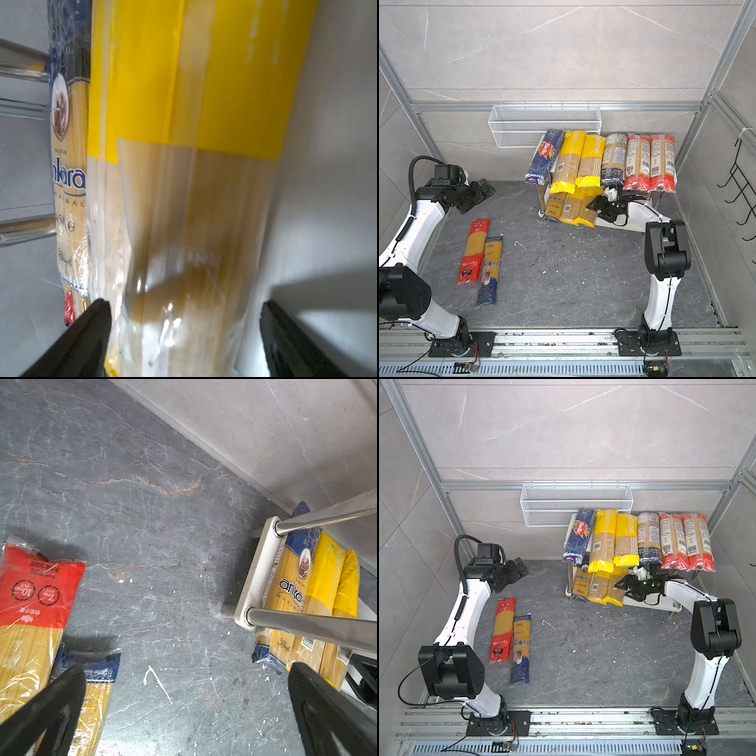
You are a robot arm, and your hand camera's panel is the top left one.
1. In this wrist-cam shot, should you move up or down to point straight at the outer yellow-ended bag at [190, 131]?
Shift up.
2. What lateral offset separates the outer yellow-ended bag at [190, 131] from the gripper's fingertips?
For the outer yellow-ended bag at [190, 131]: 0.3cm right.
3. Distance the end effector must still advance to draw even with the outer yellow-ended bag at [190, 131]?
About 1.3cm.
